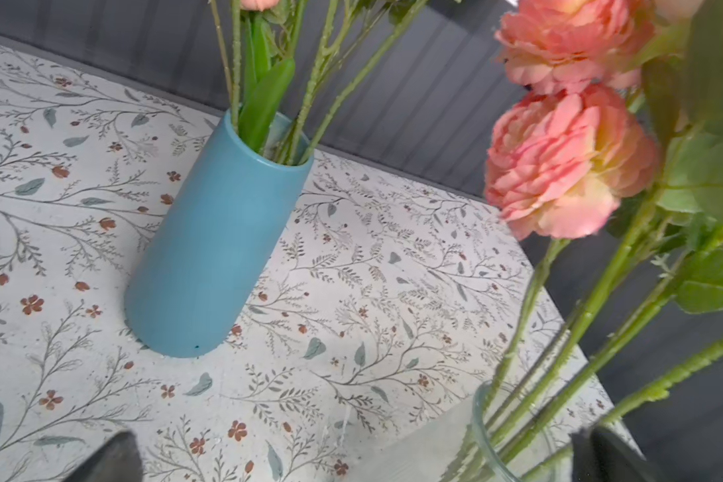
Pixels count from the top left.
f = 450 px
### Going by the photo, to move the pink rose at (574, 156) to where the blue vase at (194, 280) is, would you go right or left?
left

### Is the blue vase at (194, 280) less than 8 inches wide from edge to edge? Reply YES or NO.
YES

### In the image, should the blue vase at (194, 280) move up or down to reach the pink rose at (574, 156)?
up

